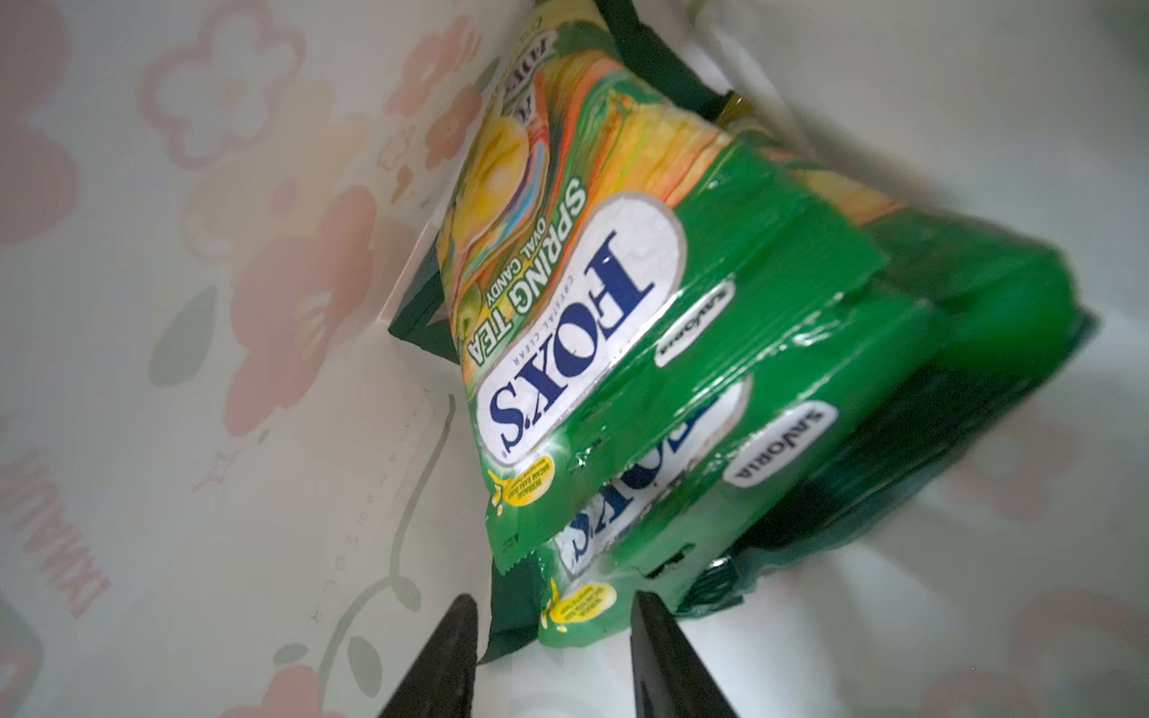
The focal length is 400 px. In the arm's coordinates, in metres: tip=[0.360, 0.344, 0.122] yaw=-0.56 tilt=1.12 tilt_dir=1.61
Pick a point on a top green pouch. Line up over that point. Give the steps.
Top green pouch: at (591, 280)
Going straight down, the gripper lands at: (620, 606)
Offset right in the picture ≈ 0.017 m, ignoring height (the point only appears left of the landing spot because of the viewpoint)
Offset up in the picture ≈ 0.078 m
Picture right, in the arm's axes = (cos(yaw), sin(yaw)) = (cos(-0.56), sin(-0.56)) = (0.847, -0.531)
Picture up, in the arm's axes = (-sin(yaw), cos(yaw)) = (0.531, 0.847)
Move = offset right × picture right + offset up × picture up = 0.017 × (0.847, -0.531) + 0.078 × (0.531, 0.847) = (0.056, 0.057) m
Target = tip + move = (0.360, 0.344) + (0.056, 0.057) = (0.416, 0.401) m
Distance to move = √(0.056² + 0.057²) = 0.080 m
Already lined up (within 0.02 m)? 0.080 ≥ 0.02, so no
